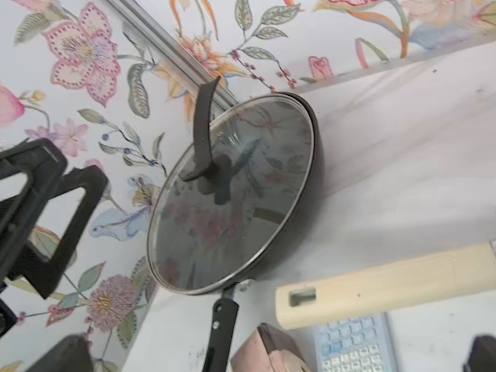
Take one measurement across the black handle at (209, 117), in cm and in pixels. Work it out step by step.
True size ≈ 14.3 cm
Edges: (198, 177), (217, 77)
Apparent size = √((217 − 198)² + (177 − 77)²) = 102 px
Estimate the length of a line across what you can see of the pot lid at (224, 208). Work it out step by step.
True size ≈ 30.5 cm
Edges: (192, 293), (269, 94)
Apparent size = √((269 − 192)² + (293 − 94)²) = 213 px
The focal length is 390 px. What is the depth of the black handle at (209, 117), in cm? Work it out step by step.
Distance = focal length × true size / apparent size = 390 × 14.3 / 102 = 54.7 cm
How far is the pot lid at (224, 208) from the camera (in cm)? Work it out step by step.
Distance = focal length × true size / apparent size = 390 × 30.5 / 213 = 55.8 cm
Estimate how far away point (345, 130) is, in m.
0.60
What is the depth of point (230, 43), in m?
0.76
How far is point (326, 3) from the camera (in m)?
0.61
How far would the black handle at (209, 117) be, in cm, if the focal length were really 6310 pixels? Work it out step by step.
Distance = focal length × true size / apparent size = 6310 × 14.3 / 102 = 884.6 cm
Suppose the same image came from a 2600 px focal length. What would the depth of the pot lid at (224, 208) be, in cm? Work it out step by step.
Distance = focal length × true size / apparent size = 2600 × 30.5 / 213 = 372.3 cm
